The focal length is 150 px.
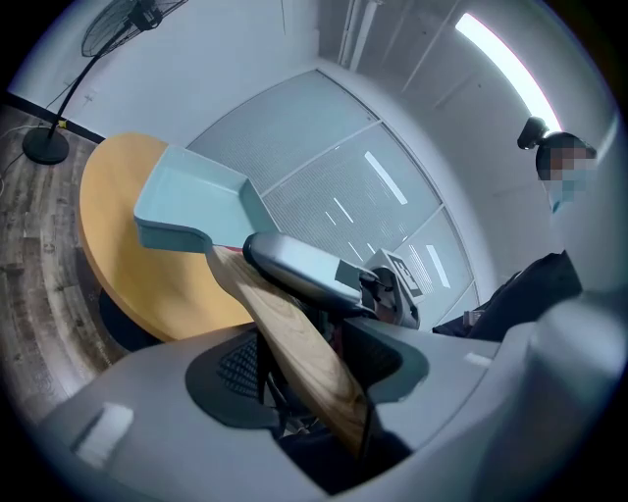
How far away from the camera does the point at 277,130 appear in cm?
115.2

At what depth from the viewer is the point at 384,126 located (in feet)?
3.948

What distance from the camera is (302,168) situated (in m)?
1.179

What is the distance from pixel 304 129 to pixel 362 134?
0.563 m

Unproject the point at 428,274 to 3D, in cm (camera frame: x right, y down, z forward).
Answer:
(117.2, 25.1, 127.4)

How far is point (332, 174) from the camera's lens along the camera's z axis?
1.193m

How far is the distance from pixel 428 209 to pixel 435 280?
75.1 centimetres

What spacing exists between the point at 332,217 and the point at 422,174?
111.4cm

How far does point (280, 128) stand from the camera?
3.780 feet

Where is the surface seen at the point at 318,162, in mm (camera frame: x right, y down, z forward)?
(47, -765, 1183)

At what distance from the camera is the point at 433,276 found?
1.279 m

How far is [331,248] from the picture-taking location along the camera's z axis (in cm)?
121.5

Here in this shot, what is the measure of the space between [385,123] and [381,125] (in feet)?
0.220

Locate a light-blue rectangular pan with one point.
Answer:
(186, 200)

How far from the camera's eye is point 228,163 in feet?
3.747
